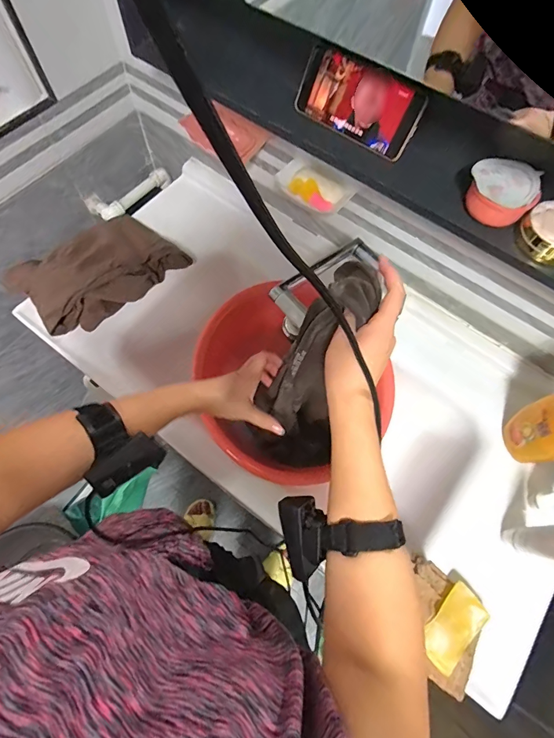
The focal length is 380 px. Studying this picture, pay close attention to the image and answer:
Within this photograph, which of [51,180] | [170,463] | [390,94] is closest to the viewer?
[390,94]

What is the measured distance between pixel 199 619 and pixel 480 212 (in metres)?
0.531

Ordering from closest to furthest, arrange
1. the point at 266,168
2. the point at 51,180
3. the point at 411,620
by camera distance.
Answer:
the point at 411,620
the point at 266,168
the point at 51,180

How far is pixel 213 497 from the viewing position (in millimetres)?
1430

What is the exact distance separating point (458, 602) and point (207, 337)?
1.820 feet

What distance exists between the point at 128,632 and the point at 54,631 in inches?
2.13

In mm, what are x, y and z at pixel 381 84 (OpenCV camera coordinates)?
(129, -354, 471)

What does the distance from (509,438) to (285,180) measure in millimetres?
583

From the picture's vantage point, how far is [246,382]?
49.6 centimetres

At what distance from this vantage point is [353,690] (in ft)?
0.934

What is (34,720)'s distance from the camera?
190mm

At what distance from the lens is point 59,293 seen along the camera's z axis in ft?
2.169

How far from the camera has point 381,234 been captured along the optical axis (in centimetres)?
67.1

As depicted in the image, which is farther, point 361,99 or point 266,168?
point 266,168

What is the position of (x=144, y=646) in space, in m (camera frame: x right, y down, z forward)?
(-0.098, 0.206, 0.280)

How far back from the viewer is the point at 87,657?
237mm

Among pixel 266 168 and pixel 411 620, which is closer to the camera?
pixel 411 620

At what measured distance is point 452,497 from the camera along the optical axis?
63.4cm

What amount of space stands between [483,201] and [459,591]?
52.2cm

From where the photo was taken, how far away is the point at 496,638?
0.544 metres

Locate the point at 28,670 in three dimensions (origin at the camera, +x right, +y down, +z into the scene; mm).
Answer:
(-142, 172, 215)

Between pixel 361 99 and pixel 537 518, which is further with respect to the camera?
pixel 537 518

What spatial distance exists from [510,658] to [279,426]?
462 millimetres
